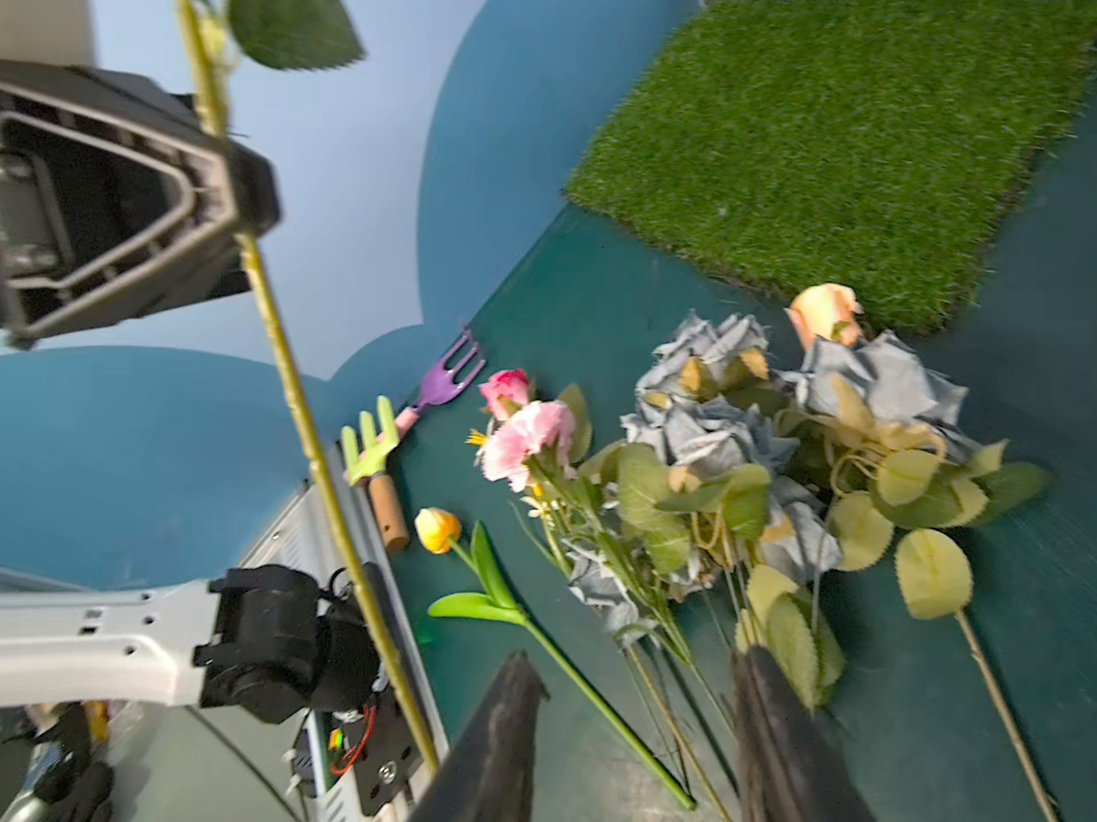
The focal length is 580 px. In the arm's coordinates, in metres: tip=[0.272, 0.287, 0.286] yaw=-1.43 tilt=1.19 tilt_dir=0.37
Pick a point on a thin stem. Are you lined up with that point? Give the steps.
Thin stem: pixel (1045, 799)
Spot straight below the gripper: (913, 801)
Gap right in the image ≈ 0.055 m
Gap up in the image ≈ -0.001 m
Image right, in the arm's axes = (cos(yaw), sin(yaw)) = (cos(-1.43), sin(-1.43)) = (0.140, -0.990)
Image up, in the arm's axes = (-sin(yaw), cos(yaw)) = (0.990, 0.140)
Move = gap right × image right + gap up × image up = 0.055 × (0.140, -0.990) + (-0.001) × (0.990, 0.140) = (0.007, -0.055) m
Goal = tip + move = (0.272, 0.287) + (0.007, -0.055) = (0.279, 0.232) m
Distance to move = √(0.007² + (-0.055)²) = 0.055 m
Lined up (within 0.02 m)? 0.055 ≥ 0.02, so no
